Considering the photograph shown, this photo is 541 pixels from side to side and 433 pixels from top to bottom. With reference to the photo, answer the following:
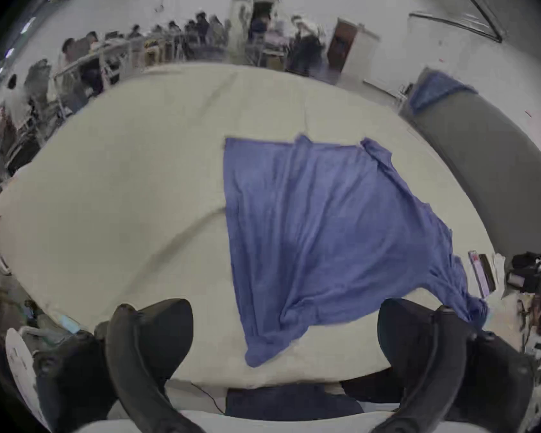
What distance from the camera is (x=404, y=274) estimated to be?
10.78 inches

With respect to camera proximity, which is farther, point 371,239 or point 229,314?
point 371,239

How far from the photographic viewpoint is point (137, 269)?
0.692 feet

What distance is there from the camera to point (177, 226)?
261 mm

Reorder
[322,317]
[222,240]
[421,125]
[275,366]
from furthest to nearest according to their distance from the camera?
1. [421,125]
2. [222,240]
3. [322,317]
4. [275,366]

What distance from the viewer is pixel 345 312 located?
22.7 cm

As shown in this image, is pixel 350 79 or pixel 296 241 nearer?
pixel 296 241

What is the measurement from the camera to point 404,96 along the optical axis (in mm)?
4176

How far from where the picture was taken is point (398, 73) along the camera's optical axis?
4490 millimetres

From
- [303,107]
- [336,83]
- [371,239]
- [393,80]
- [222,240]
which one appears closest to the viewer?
[222,240]

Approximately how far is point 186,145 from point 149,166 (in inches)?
3.89

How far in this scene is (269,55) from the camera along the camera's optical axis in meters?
2.652

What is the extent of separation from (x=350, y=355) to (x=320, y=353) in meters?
0.047

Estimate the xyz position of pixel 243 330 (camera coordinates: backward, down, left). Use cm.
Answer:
(-19.8, 14.2, 3.6)

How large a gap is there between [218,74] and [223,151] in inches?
28.26

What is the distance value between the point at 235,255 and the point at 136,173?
271 mm

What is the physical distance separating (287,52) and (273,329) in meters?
3.953

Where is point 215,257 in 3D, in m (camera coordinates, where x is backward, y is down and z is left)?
(-0.246, 0.058, 0.077)

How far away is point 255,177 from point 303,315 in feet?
0.827

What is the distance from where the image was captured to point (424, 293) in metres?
0.261

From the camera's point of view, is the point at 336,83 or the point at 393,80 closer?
the point at 336,83

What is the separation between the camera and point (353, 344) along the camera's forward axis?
201 millimetres

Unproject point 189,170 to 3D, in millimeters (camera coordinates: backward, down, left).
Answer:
(-330, -89, 160)
